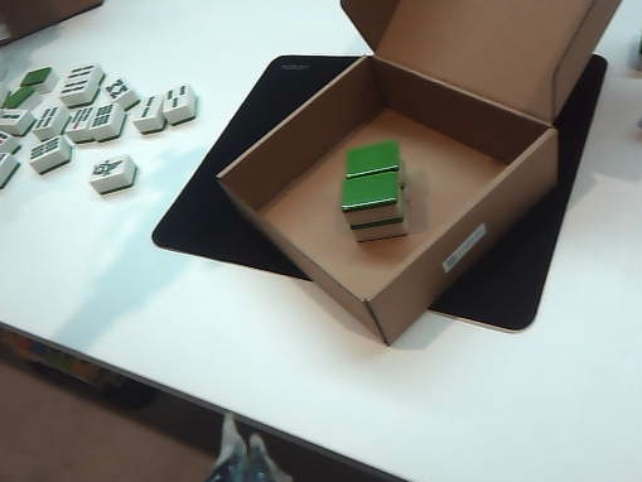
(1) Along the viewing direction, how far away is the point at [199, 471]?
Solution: Roughly 119.2 cm.
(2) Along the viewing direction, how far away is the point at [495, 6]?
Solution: Roughly 45.3 cm.
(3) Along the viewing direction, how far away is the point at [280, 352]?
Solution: Roughly 44.1 cm.
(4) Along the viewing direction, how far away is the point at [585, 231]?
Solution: Roughly 42.3 cm.
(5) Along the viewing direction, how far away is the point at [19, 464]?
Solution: Roughly 133.8 cm.
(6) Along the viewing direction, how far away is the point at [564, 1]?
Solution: Roughly 41.7 cm.
